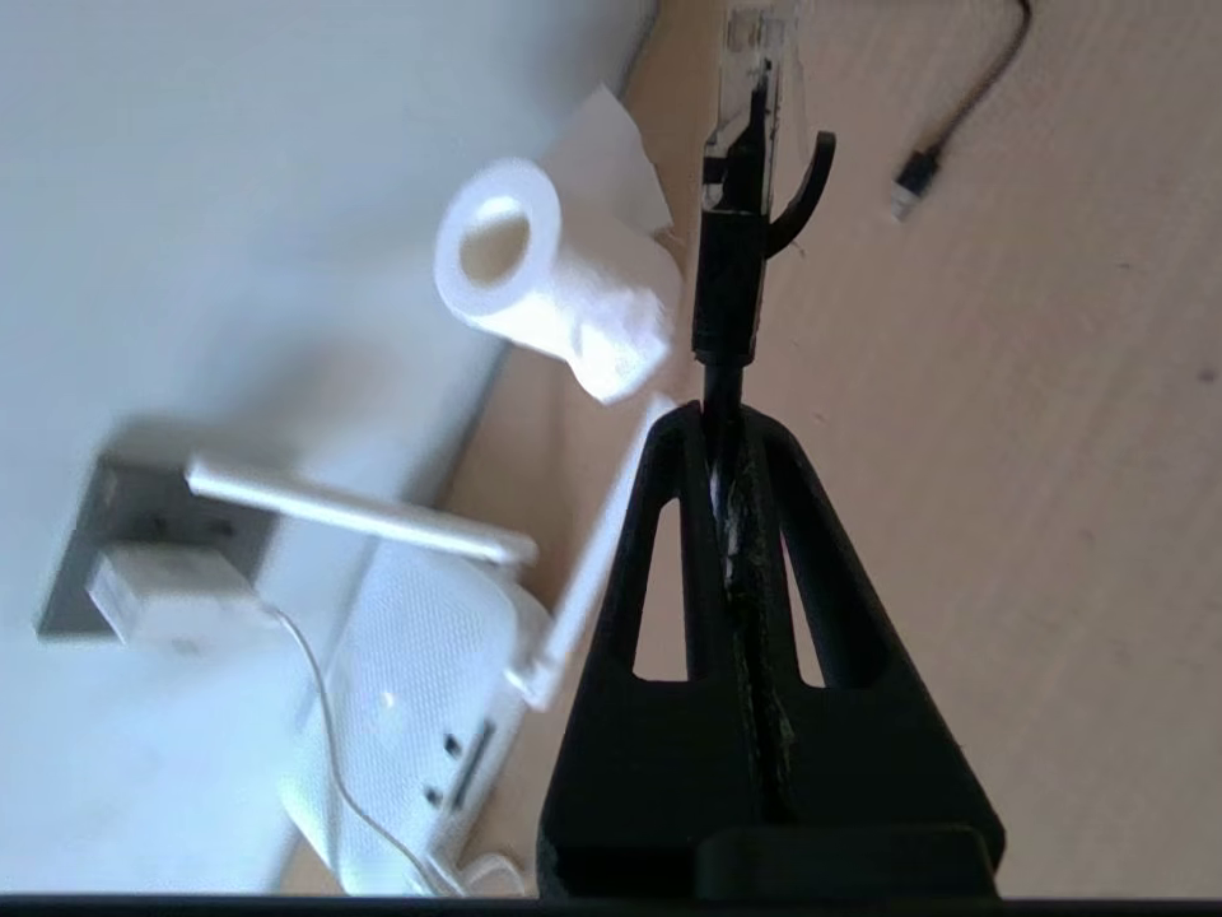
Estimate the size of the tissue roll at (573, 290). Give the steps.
Physical size ≈ 12.4 cm
Endpoints: (448, 208), (667, 352)
Size in pixels = sqrt((667 - 448)^2 + (352 - 208)^2) = 262 px
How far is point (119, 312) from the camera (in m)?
0.334
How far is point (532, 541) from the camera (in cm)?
44.8
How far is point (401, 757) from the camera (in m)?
0.437
